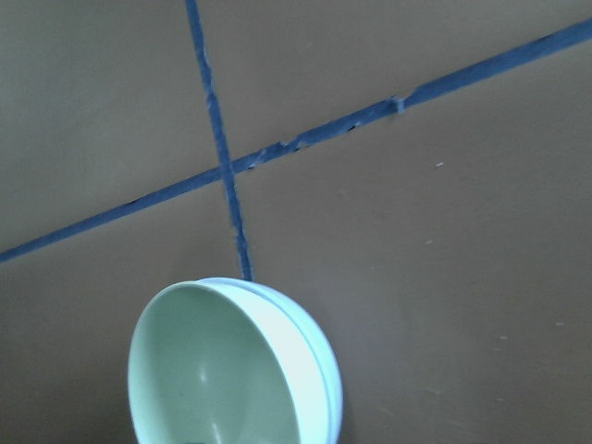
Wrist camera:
[request] From the camera, how far is point (179,362)? Reply in plain English.
[reply] In this image, the depth of point (179,362) is roughly 28.2 centimeters.
[request] Could you estimate how far point (68,191) is from the camera? Reply in plain English.
[reply] Point (68,191) has a depth from the camera of 38.2 centimeters.
[request] Point (474,79) is how far from point (547,330)? Reply in plain English.
[reply] Measured in 3D, the distance from point (547,330) to point (474,79) is 13.7 centimeters.
[request] Q: distance between point (544,311) and point (179,362)? Reply in plain English.
[reply] A string stretched from point (544,311) to point (179,362) would measure 21.8 centimeters.
[request] Quick one: depth of point (547,330)? Reply in plain English.
[reply] Point (547,330) is at a depth of 21.5 centimeters.
[request] Where along the depth axis is point (329,150), counting from the camera? Reply in plain English.
[reply] From where the picture was taken, point (329,150) is about 27.0 centimeters away.
